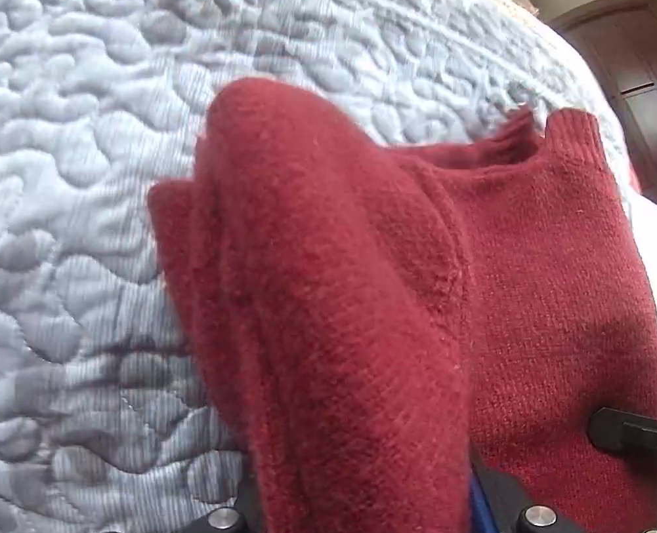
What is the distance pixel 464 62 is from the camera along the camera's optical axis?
9.45 inches

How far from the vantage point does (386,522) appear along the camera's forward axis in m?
0.068

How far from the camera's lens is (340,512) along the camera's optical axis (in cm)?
7.0

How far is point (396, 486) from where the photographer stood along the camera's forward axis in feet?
0.235

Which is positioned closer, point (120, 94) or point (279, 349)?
point (279, 349)

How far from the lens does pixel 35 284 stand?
11.8 cm

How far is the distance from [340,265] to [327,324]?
0.60 inches

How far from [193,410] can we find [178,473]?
24mm

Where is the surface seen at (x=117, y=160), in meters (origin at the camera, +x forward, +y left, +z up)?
(0.144, 0.085, 0.045)

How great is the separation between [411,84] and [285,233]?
0.170 m

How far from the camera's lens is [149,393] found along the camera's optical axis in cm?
12.8

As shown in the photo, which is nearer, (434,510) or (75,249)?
(434,510)

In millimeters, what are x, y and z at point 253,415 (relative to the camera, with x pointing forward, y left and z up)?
(86, 18, -33)

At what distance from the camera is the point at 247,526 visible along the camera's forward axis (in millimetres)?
71

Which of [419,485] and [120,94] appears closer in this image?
[419,485]

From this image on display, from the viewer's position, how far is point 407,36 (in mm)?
222

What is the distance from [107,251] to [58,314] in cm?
2.9
